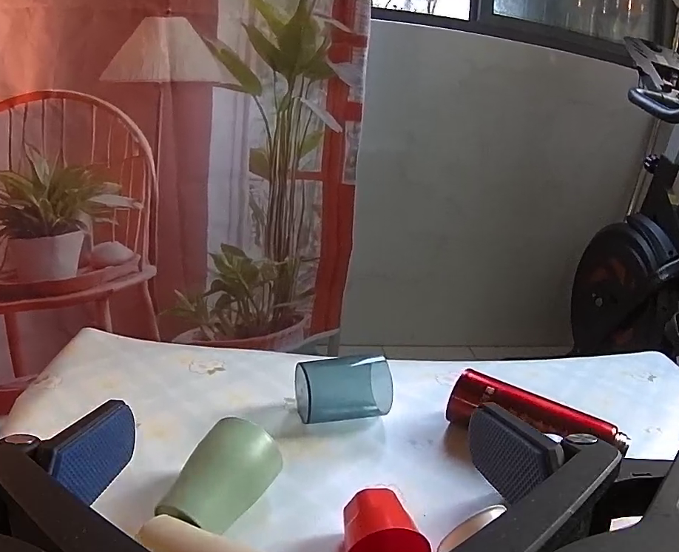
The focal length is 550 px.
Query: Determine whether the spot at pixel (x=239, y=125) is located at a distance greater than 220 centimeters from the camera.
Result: Nope.
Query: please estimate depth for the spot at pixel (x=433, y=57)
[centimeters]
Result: 144.2 centimeters.
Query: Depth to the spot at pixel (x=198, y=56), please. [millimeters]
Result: 922 millimeters.
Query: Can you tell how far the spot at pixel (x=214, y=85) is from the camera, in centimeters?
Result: 96.6 centimeters.
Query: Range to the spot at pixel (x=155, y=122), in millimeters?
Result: 917 millimeters.
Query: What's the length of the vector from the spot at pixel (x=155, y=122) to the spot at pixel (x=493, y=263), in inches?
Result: 44.9 inches.
